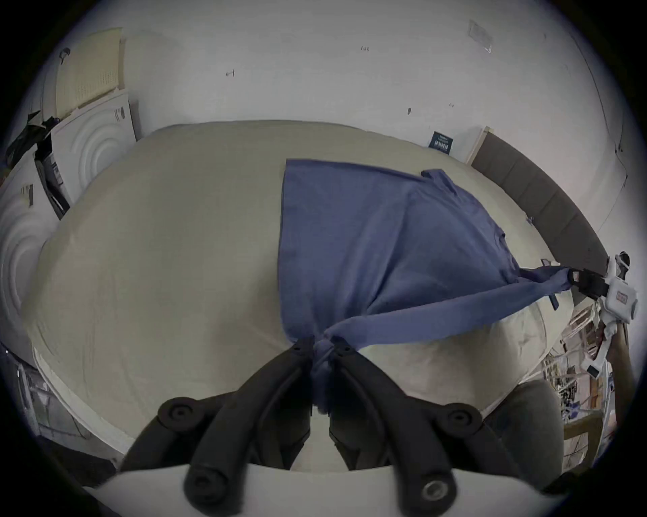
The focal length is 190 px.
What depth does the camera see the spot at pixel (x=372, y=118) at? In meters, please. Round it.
About 0.84 m from the camera.
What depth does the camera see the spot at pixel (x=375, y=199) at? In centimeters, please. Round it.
The spot at pixel (x=375, y=199) sits about 37 cm away.
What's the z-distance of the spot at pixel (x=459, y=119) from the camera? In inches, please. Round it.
It's 31 in away.
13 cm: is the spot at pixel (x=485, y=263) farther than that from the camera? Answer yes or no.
yes
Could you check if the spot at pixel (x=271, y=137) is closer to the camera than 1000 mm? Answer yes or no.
yes
